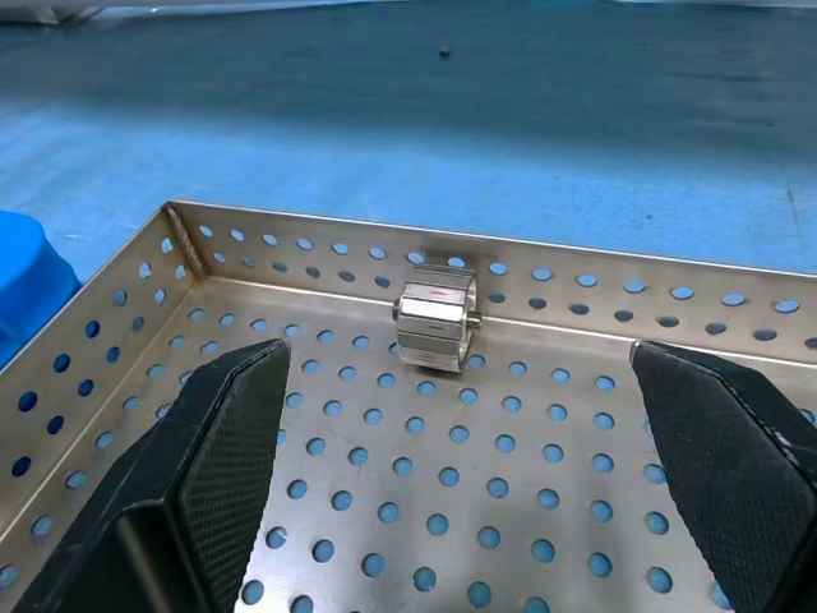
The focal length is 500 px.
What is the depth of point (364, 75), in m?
0.354
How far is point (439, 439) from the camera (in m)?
0.162
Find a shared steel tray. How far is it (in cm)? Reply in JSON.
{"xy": [498, 485], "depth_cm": 15.1}
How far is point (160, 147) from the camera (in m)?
0.313
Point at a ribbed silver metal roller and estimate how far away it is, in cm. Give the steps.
Pixel: (435, 313)
Endpoints: (429, 367), (444, 266)
Size in the image = √((444 - 429)² + (367 - 266)²) = 102 px
Actual size ≈ 3.4 cm
Depth = focal length · actual size / size in the image = 500 · 3.4 / 102 = 16.7 cm
